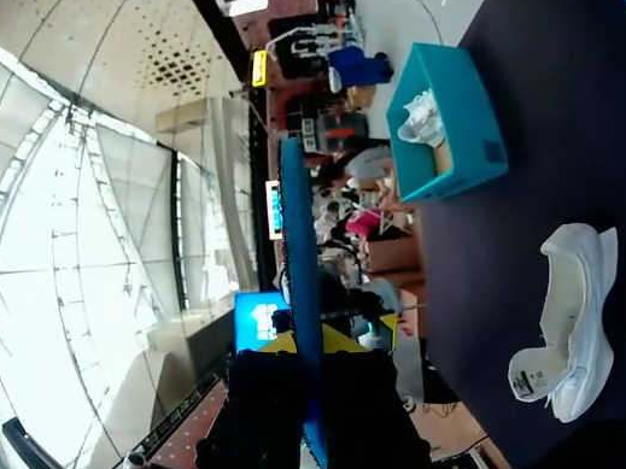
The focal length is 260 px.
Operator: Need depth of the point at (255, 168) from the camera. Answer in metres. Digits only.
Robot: 7.11
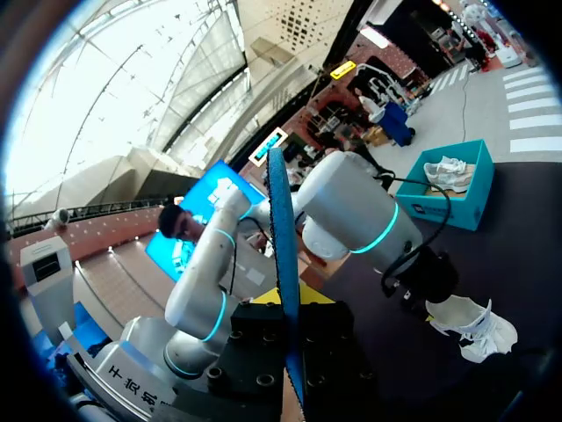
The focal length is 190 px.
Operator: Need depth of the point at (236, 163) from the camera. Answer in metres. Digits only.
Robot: 6.69
